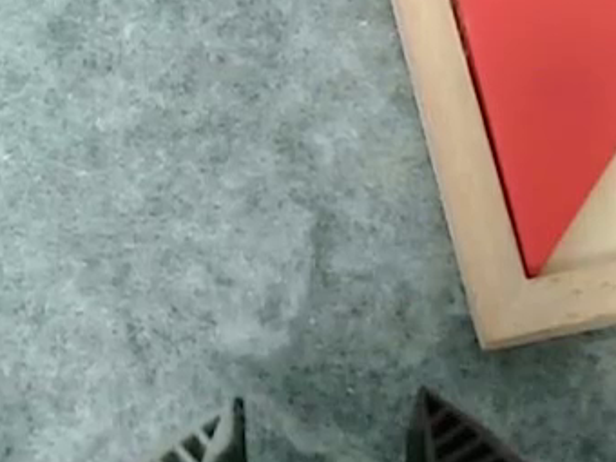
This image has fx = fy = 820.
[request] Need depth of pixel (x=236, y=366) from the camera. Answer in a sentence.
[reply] Pixel (x=236, y=366) appears at a camera distance of 5 inches.
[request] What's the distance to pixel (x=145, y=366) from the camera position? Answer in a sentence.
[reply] The distance between the lens and pixel (x=145, y=366) is 5 inches.
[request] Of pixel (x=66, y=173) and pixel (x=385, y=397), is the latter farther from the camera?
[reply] No.
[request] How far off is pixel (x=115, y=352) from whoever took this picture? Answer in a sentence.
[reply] Looking through the camera, pixel (x=115, y=352) is about 6 inches away.
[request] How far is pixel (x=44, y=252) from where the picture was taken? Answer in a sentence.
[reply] The depth of pixel (x=44, y=252) is 6 inches.
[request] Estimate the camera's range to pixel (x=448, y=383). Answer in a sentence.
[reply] The distance between the lens and pixel (x=448, y=383) is 5 inches.
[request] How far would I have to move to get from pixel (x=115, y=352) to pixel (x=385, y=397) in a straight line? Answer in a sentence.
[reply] Going straight from pixel (x=115, y=352) to pixel (x=385, y=397) covers 2 inches.
